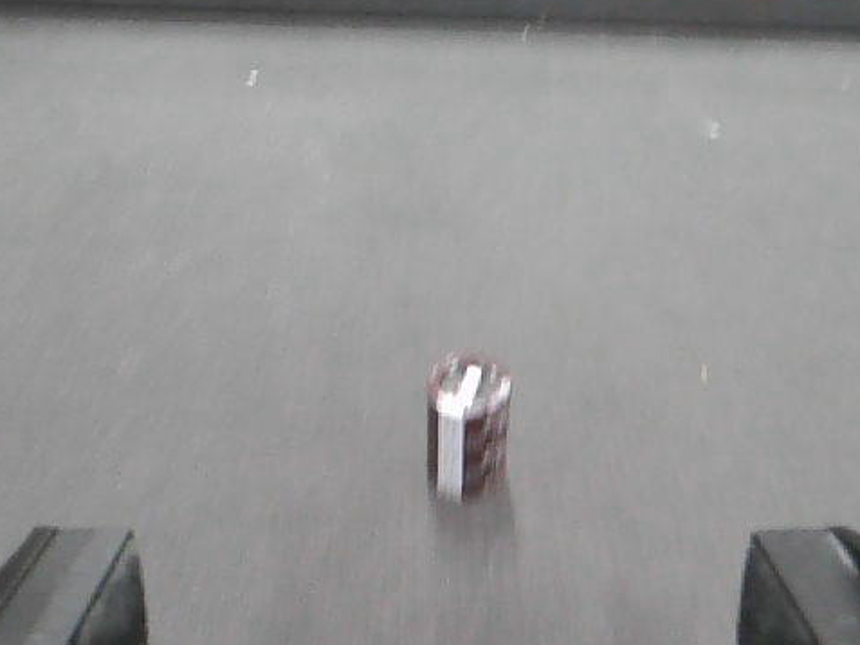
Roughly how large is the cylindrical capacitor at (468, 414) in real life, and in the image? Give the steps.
Physical size ~ 5.1 cm
Edge pixels: (468, 355), (468, 496)
Size in the image = 496 - 355 = 141 px
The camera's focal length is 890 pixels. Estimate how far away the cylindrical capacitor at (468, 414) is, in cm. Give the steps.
Depth = focal length * physical size / size in the image = 890 * 5.1 / 141 = 32.2 cm
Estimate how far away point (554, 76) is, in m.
0.624
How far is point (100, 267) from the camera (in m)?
0.433
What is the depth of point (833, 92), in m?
0.614
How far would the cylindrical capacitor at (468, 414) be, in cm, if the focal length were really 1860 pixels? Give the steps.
Depth = focal length * physical size / size in the image = 1860 * 5.1 / 141 = 67.3 cm
